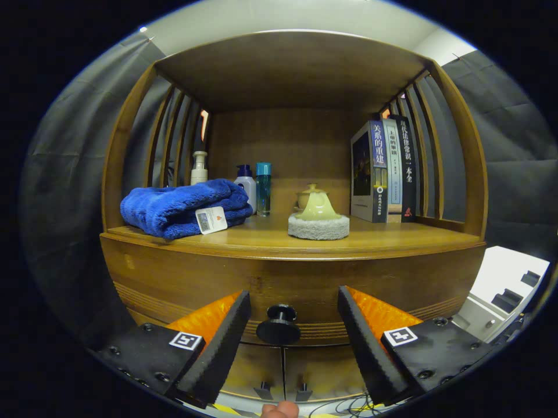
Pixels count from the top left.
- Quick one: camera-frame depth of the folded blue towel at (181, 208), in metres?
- around 0.197 metres
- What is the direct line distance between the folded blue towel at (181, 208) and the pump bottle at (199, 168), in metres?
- around 0.323 metres
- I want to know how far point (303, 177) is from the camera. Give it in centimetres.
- around 55.3 centimetres
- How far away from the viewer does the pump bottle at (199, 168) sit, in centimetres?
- around 47.6 centimetres
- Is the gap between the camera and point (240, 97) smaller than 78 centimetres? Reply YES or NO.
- YES
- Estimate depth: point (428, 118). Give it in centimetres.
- around 25.0 centimetres
